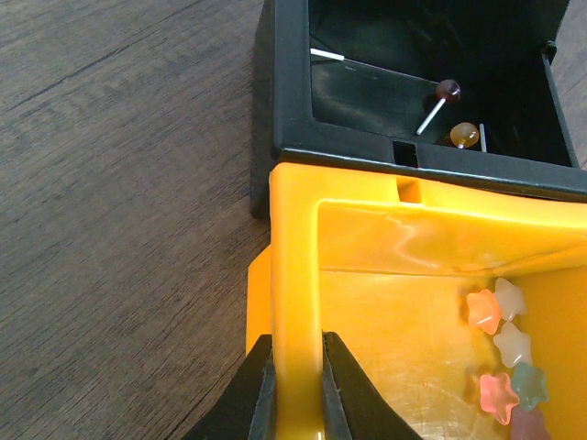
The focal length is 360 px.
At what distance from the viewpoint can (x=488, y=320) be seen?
0.17 m

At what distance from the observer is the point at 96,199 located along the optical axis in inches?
5.52

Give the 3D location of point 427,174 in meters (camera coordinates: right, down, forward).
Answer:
(0.035, -0.013, 0.097)

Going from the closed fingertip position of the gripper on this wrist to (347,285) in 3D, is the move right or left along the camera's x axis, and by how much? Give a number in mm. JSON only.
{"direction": "right", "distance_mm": 21}

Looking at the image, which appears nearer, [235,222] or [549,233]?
[549,233]

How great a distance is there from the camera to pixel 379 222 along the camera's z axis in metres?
0.10

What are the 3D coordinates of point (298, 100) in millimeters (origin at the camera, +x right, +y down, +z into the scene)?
(0, -32, 95)

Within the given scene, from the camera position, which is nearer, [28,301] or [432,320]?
[28,301]

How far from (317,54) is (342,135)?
0.13 metres

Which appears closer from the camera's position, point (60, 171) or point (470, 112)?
point (60, 171)

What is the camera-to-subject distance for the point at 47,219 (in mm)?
133

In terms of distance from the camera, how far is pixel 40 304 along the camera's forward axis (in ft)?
0.41

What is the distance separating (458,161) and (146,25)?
0.16m

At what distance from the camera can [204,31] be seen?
7.10 inches

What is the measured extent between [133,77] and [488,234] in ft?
0.52

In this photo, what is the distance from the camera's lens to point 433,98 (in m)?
0.22

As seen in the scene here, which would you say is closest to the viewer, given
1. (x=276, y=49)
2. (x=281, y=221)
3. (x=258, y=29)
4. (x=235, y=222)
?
(x=281, y=221)

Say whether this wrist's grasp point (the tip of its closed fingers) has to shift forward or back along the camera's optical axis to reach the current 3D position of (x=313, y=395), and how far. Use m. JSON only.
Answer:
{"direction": "back", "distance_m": 0.020}

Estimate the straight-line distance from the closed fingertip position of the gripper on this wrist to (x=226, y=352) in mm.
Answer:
55

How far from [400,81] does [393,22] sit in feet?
0.12

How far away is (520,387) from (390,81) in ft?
0.57

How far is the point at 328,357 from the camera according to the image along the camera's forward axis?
76mm

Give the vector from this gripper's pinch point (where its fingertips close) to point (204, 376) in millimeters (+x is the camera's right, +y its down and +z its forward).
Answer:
(-35, 23, 39)

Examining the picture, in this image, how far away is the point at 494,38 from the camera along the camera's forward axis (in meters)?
0.19

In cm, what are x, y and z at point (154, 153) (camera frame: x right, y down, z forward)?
(-6.1, -3.0, 15.3)

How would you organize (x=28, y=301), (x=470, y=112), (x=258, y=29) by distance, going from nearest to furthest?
(x=28, y=301), (x=258, y=29), (x=470, y=112)

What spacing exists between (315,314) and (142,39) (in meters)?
0.16
